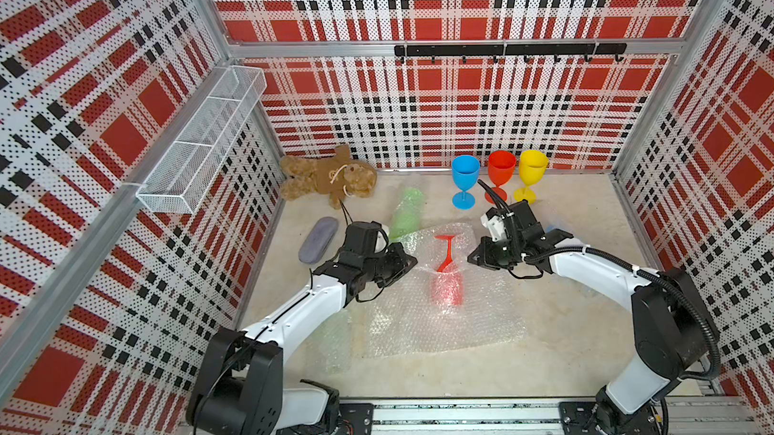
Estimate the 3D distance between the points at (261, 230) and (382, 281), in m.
0.574
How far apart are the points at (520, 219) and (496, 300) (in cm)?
28.9
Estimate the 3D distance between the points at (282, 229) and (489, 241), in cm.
66.8
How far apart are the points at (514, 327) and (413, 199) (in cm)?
46.5
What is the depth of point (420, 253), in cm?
88.4
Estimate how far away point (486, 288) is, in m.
0.921
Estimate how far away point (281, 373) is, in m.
0.442
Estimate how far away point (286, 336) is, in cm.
47.0
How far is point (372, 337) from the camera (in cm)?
83.7
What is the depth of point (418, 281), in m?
0.935
